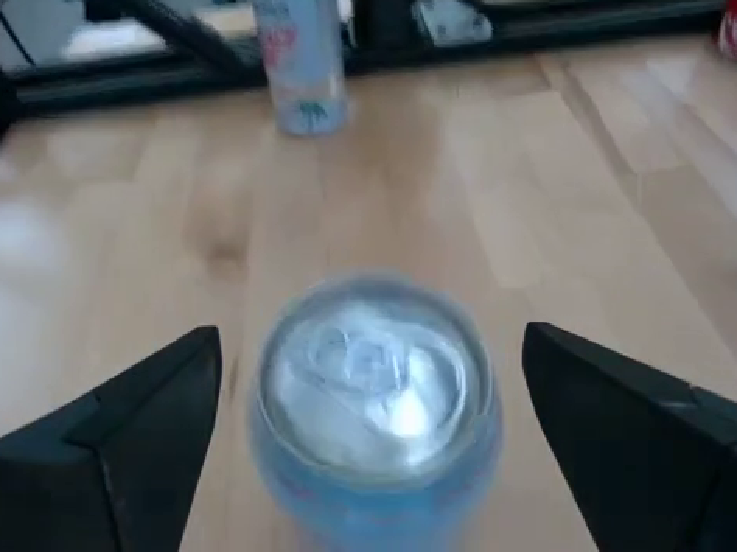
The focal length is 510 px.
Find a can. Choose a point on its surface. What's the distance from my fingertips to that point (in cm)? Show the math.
Where the fingertips would meet: pixel (371, 359), depth ≈ 10.9 cm
Can: pixel (299, 25), depth ≈ 32.3 cm
Ahead = object depth - fingertip depth = 32.3 - 10.9 = 21.4 cm
Right of the fingertips ≈ -2.6 cm
Down from the fingertips ≈ -17.7 cm
Straight-line distance = sqrt(ahead^2 + right^2 + down^2) = sqrt(21.4^2 + (-2.6)^2 + (-17.7)^2) = 27.9 cm
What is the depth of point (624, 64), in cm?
41.0
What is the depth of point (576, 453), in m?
0.09
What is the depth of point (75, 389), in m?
0.27
